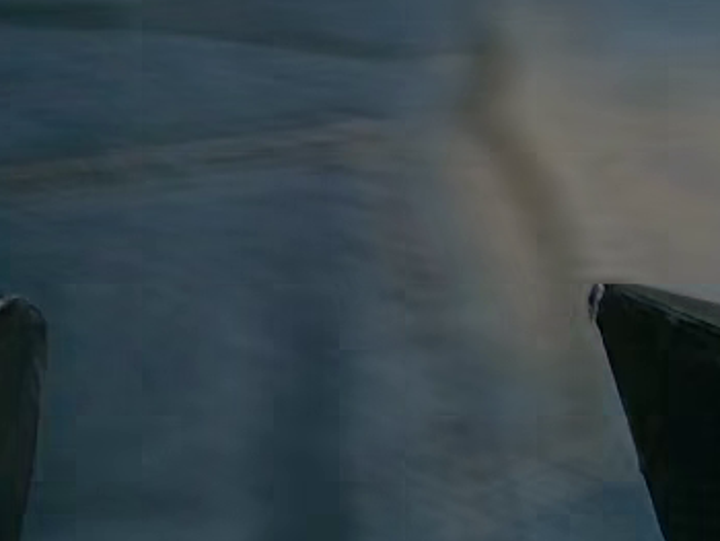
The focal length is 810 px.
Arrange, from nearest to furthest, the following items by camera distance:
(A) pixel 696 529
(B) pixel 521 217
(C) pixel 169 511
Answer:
(A) pixel 696 529 → (C) pixel 169 511 → (B) pixel 521 217

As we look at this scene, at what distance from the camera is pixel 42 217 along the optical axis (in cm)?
17.3

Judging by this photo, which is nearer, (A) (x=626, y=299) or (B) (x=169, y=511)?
(A) (x=626, y=299)

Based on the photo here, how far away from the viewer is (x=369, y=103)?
0.21 meters

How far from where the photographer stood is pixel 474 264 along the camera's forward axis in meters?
0.20

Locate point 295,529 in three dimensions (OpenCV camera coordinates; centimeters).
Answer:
(-1.3, 5.1, 16.0)

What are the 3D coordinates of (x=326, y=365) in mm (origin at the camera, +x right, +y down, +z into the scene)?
(-8, 20, 173)

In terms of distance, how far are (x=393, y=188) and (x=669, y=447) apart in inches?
4.61

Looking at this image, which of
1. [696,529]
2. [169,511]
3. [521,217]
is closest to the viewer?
[696,529]

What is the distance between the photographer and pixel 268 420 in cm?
16.5

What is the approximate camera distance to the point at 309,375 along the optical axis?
0.17m

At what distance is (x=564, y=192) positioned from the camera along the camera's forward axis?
21.8cm

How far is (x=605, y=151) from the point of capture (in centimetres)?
22.7

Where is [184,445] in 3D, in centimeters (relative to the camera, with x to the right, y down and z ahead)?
(-3.5, 3.4, 15.8)

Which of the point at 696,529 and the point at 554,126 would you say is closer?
the point at 696,529

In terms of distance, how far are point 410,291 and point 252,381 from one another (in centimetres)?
4.3

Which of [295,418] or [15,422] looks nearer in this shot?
[15,422]

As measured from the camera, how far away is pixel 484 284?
0.20m

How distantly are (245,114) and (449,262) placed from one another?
0.199 ft

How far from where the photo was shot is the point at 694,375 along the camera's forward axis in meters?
0.09

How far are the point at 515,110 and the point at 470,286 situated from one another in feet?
0.19

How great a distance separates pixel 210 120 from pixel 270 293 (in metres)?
0.05

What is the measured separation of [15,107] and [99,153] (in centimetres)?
2.5
